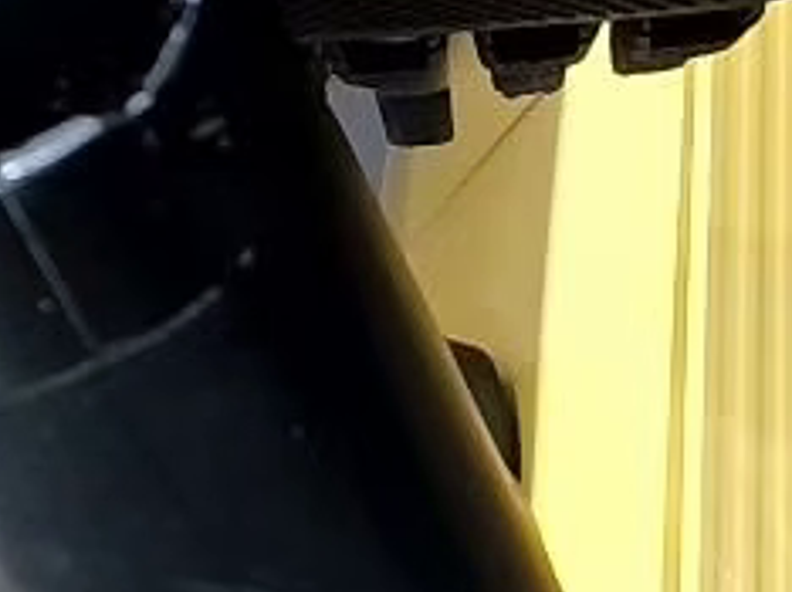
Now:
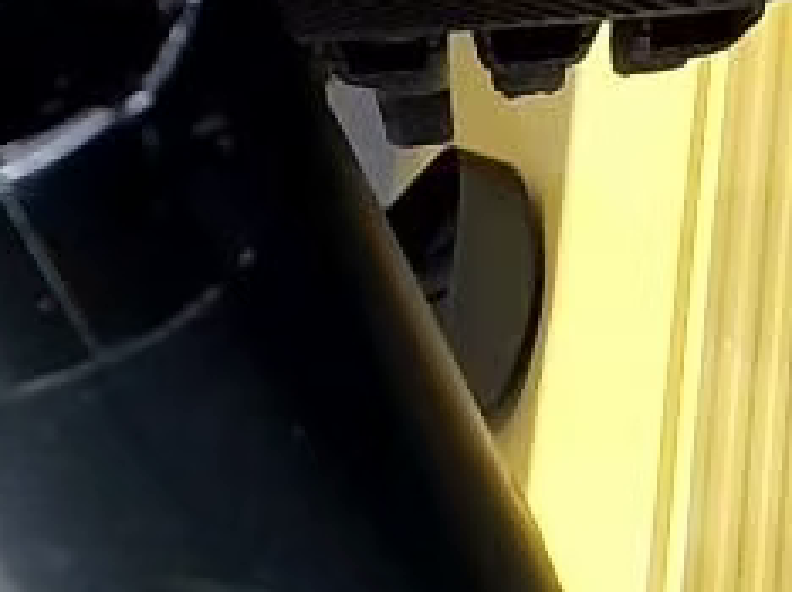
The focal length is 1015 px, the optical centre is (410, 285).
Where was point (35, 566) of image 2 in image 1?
on the gripper
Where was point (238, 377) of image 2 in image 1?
on the gripper
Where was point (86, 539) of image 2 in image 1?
on the gripper
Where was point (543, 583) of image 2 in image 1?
on the gripper
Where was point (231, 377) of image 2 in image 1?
on the gripper
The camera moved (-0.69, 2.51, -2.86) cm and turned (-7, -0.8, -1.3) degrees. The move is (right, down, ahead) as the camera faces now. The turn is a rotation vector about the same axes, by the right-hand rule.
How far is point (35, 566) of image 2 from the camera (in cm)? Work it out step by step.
In image 1: it moves with the camera, so can't triangulate
Depth by eye: about 6.8 cm
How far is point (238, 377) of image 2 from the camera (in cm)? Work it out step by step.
In image 1: it moves with the camera, so can't triangulate
Depth by eye: about 6.5 cm
